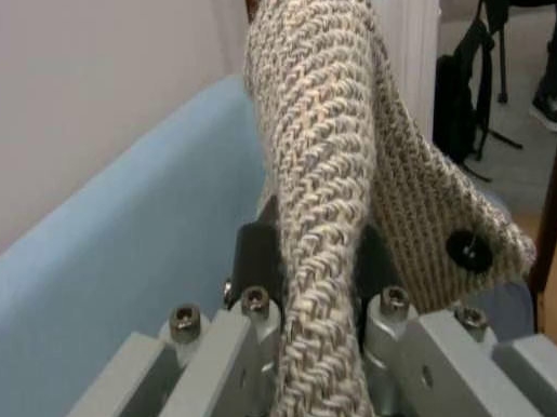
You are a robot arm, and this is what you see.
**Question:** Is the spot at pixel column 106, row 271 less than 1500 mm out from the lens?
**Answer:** Yes

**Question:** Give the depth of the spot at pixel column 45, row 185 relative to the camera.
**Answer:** About 663 mm

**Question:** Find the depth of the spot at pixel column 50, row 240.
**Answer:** About 586 mm

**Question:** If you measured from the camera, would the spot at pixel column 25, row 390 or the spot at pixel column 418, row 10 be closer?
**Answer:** The spot at pixel column 25, row 390

